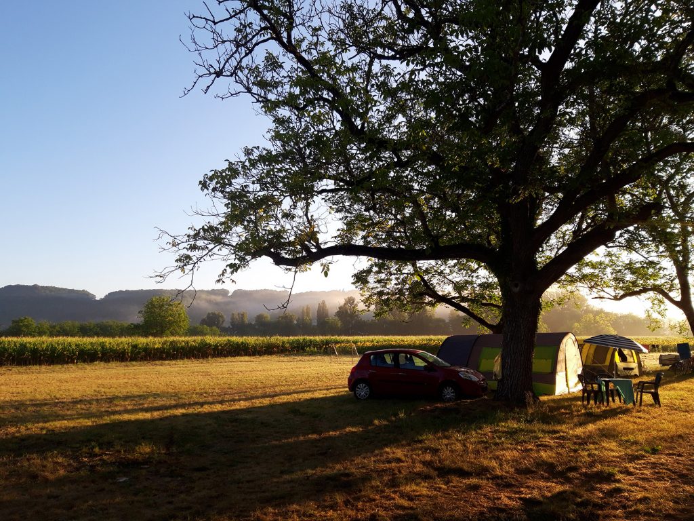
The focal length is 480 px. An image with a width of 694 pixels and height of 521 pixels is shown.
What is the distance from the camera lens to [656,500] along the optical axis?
6133 millimetres

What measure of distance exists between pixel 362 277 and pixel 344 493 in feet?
46.0

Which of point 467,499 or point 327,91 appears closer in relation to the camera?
point 467,499

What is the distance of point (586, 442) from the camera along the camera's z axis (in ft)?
30.6

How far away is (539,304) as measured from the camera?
13375 mm

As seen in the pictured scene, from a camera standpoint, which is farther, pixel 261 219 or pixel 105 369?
pixel 105 369

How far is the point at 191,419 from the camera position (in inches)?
506

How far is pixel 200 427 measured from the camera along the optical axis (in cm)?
1179

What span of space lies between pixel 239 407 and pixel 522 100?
11.7 metres

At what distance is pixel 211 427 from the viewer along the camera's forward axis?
1188 cm

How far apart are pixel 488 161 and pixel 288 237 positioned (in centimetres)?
527

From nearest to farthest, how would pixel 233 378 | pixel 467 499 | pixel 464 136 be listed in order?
pixel 467 499, pixel 464 136, pixel 233 378

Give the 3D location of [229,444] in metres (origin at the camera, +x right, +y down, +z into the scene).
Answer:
(-2.53, 3.94, 10.35)

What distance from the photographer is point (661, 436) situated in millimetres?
9750

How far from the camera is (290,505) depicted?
20.6 ft

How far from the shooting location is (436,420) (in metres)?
11.8

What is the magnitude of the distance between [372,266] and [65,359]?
27553 mm

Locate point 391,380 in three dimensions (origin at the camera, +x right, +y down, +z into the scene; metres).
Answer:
(1.44, 3.89, 15.57)

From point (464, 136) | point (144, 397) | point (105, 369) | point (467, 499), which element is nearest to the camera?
point (467, 499)

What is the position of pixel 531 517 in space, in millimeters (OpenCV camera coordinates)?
(2160, 3011, 5652)

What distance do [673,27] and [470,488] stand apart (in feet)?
28.9

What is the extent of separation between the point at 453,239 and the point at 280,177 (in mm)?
6031

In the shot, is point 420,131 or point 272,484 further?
point 420,131
